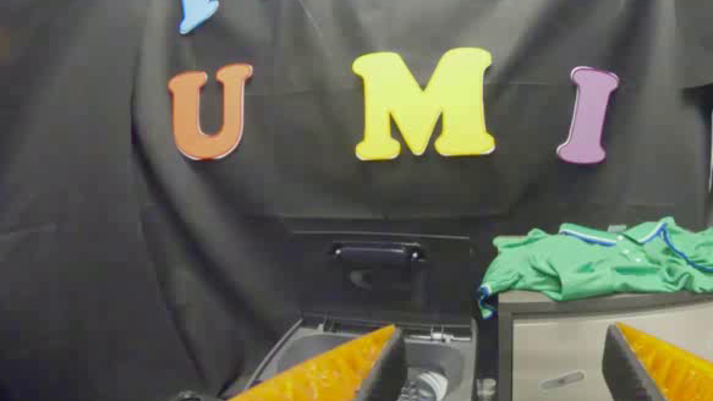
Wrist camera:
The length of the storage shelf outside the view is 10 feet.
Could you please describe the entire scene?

Black fabric covers the background, and large letters in orange, yellow and purple are displayed across it, with part of a blue one at the top edge. Below them are a dark container with its lid raised and a pale-fronted cabinet on which a crumpled green garment with blue trim lies. Two orange gripper fingers with dark edges extend into view from the bottom.

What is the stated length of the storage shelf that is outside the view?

The stated length of the storage shelf is 10 feet.

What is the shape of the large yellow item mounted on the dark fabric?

It is shaped like the capital letter M.

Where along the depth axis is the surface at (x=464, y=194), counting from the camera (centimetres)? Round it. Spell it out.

one hundred centimetres

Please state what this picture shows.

The picture shows colourful letters on a black cloth backdrop above an open-lidded container and a cabinet with a green garment on top, with orange gripper fingers in the foreground.

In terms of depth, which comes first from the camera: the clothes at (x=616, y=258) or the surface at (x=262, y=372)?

the clothes at (x=616, y=258)

